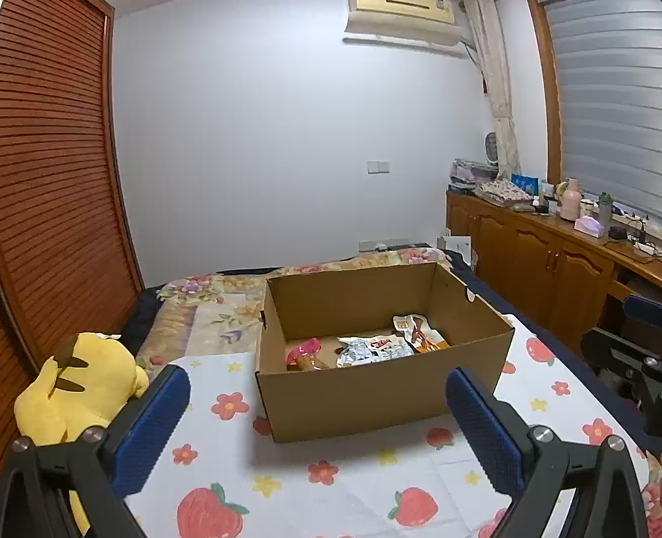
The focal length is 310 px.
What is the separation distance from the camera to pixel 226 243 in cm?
214.9

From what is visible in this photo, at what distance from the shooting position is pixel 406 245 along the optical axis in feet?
8.004

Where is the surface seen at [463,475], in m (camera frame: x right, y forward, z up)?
(0.153, 0.266, -0.231)

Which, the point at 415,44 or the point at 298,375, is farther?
the point at 415,44

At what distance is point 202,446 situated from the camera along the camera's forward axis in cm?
31.7

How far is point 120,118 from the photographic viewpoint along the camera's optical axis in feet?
5.320

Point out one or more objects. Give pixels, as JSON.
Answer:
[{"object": "louvred wardrobe", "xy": [38, 189]}]

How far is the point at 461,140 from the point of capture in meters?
2.179

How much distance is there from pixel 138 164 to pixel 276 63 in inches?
47.32

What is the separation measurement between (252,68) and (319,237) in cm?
134.3

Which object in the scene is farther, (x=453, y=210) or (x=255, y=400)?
(x=453, y=210)

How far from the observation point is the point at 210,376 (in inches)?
17.51

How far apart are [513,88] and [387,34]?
1009 mm

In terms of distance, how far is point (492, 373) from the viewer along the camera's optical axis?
1.120 feet

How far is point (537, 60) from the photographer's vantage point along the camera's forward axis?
4.442 feet

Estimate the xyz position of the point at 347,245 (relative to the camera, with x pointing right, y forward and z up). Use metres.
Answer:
(0.126, 2.342, 0.183)

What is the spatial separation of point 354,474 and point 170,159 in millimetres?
2168

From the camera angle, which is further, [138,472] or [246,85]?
[246,85]
